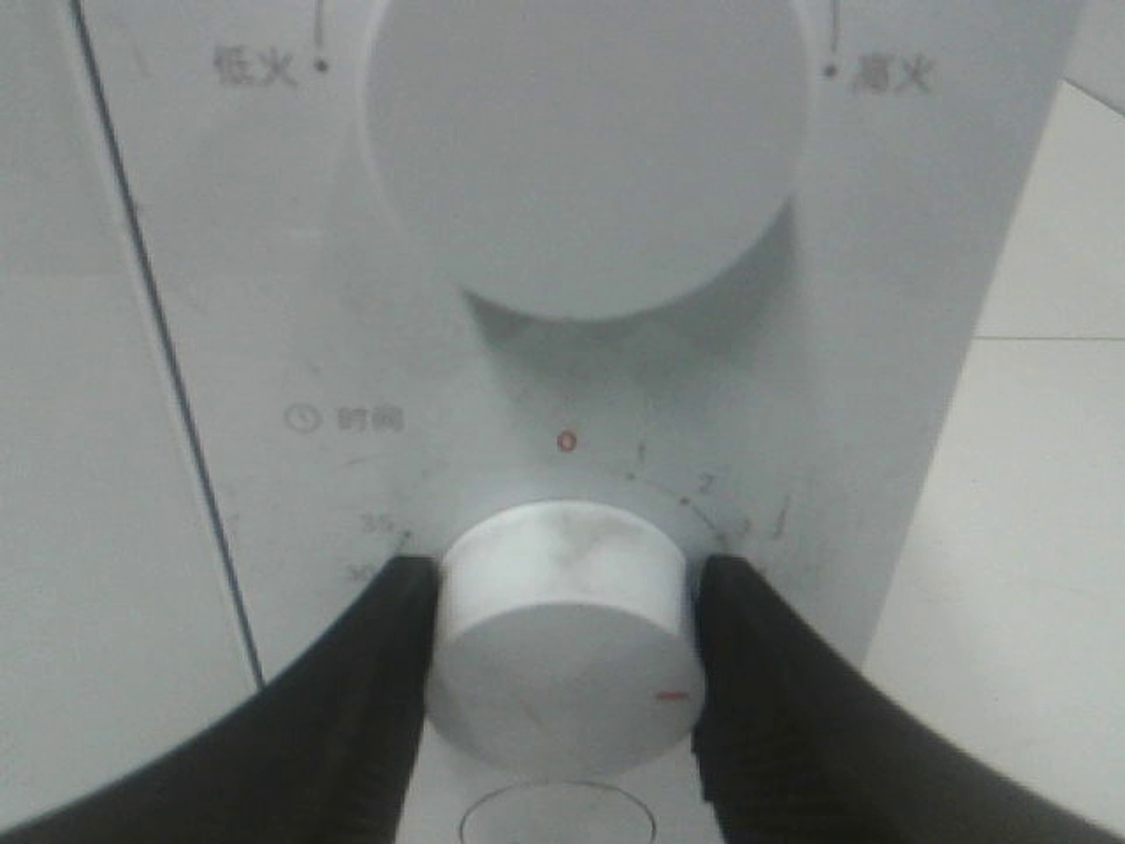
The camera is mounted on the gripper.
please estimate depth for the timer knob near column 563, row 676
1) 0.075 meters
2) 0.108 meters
2)
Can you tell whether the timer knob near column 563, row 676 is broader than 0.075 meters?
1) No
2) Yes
1)
